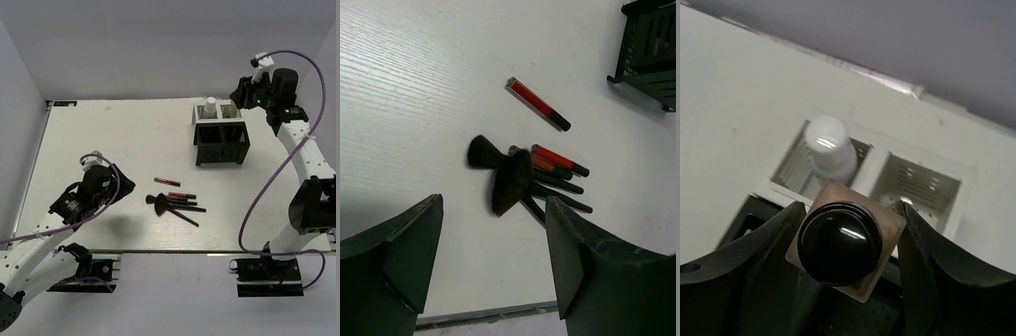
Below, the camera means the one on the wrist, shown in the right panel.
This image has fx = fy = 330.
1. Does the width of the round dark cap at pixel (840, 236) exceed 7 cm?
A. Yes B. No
B. No
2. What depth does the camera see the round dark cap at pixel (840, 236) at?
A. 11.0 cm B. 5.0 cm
A. 11.0 cm
